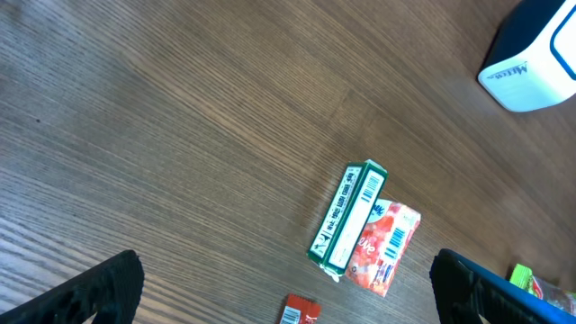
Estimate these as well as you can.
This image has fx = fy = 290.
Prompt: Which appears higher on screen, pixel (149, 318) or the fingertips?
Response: the fingertips

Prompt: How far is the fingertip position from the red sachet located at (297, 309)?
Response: 18.7 cm

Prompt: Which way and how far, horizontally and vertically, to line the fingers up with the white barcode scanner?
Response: right by 25.5 cm, up by 1.9 cm

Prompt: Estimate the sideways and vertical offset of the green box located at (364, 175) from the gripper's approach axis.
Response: right by 6.4 cm, down by 4.5 cm

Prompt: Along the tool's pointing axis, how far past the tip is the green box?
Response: 14.4 cm

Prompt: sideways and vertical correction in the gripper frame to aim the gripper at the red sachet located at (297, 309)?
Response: right by 0.8 cm, down by 15.6 cm

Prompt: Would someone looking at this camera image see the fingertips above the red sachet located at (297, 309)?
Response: yes

